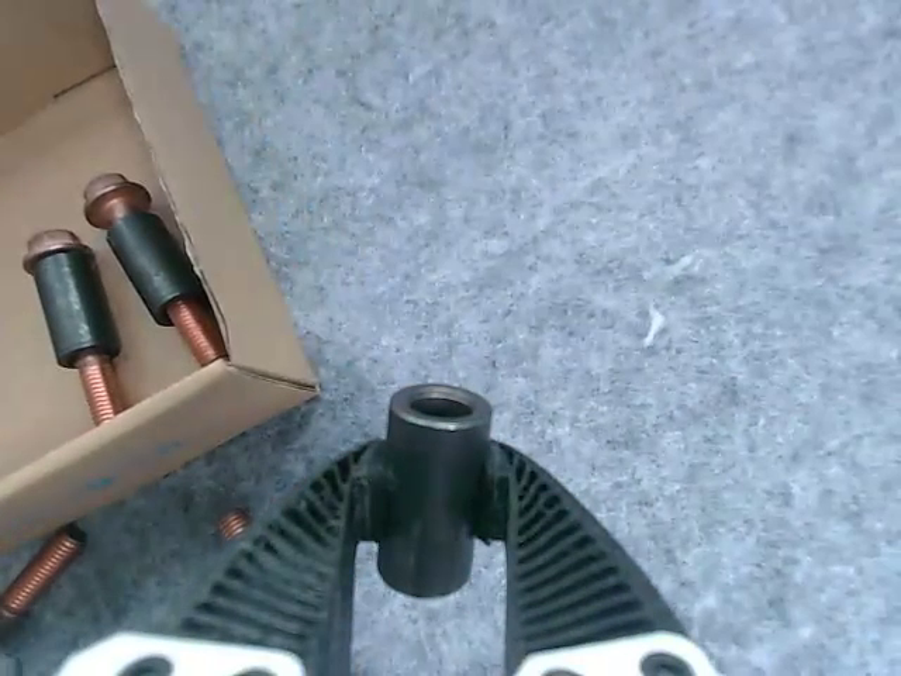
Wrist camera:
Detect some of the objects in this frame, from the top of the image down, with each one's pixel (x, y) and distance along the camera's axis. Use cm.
cardboard box: [87, 89]; 23.6 cm
copper bolt: [109, 197]; 20.3 cm
copper bolt: [237, 521]; 19.2 cm
copper bolt: [68, 542]; 20.1 cm

